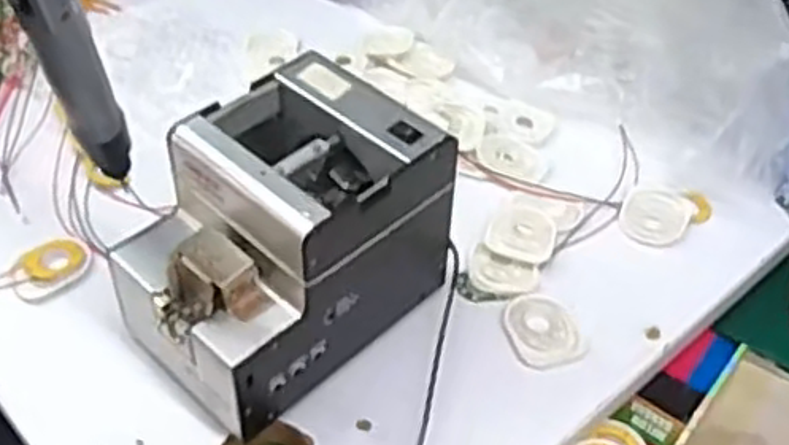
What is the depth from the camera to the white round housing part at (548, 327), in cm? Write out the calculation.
Edge pixels: (523, 295), (559, 367)
Real span across the line of sight: about 5.4 cm
Span in pixels = sqrt((559 - 523)^2 + (367 - 295)^2) = 80 px
Focal length: about 940 px
Distance = focal length * real span / span in pixels = 940 * 5.4 / 80 = 63.5 cm
